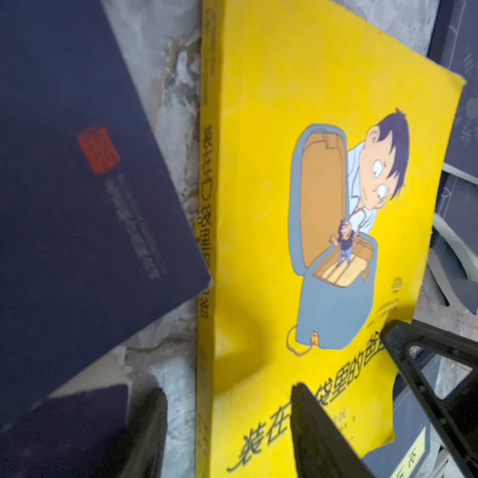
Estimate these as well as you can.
A card covers exactly one half of the image, left or right. Which half must it be if the bright yellow cartoon book at (327, 108) is showing?
(a) left
(b) right
(a) left
Seen by the camera, which item is not farther right, the dark book at (3, 136) or the bright yellow cartoon book at (327, 108)?
(a) the dark book
(b) the bright yellow cartoon book
(a) the dark book
